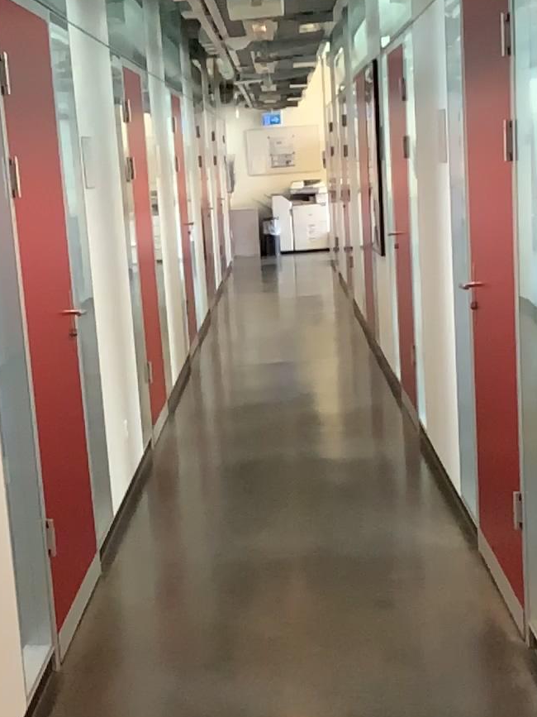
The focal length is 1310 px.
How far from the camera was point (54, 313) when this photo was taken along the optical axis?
4538 mm

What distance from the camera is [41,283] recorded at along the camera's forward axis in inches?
173

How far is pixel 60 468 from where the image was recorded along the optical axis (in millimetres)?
4642

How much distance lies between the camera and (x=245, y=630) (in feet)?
14.7

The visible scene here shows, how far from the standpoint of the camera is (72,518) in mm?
4765

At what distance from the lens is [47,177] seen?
14.9 feet

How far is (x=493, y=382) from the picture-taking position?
424cm
